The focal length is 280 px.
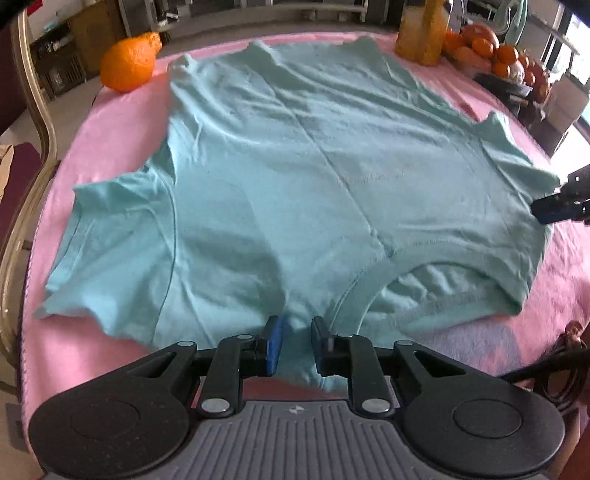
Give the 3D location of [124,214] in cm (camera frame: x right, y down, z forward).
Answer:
(-14.6, -3.9, 19.5)

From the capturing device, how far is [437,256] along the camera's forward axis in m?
0.180

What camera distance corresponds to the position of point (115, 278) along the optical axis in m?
0.162

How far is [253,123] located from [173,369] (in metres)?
0.246

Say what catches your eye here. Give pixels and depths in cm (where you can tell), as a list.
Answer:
- fruit tray (494, 51)
- orange bottle (422, 33)
- chair (33, 92)
- teal T-shirt (295, 166): 21.9 cm
- pink blanket (110, 110): 29.5 cm
- black cable (553, 369)

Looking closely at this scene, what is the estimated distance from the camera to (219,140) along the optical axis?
23.6cm

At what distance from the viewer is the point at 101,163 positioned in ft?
0.776

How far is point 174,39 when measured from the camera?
1.481 m

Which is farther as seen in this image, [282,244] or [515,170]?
[515,170]

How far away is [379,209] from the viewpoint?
0.200 m

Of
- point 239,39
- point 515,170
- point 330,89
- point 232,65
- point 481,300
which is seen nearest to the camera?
point 481,300

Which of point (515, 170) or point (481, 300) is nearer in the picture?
point (481, 300)

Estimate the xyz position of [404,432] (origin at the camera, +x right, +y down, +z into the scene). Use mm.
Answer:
(24, 38, 49)

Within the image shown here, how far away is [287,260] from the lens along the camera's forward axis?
17.7 centimetres

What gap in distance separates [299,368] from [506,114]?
493 millimetres

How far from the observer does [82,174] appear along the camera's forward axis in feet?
0.754

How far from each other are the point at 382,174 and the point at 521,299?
15.7 cm

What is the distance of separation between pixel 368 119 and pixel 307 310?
0.216 metres
